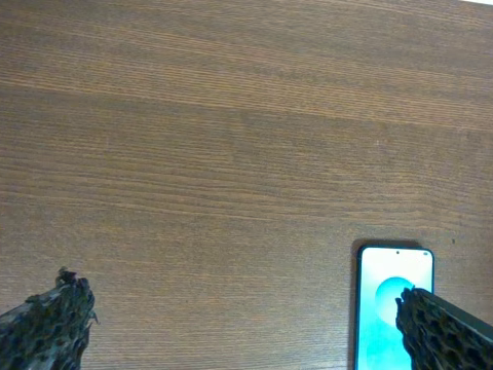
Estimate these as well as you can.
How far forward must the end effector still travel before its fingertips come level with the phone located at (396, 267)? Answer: about 184 millimeters
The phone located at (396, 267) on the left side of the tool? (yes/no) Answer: no
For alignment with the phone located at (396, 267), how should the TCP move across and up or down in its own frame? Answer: 141 millimeters to the right, 141 millimeters down
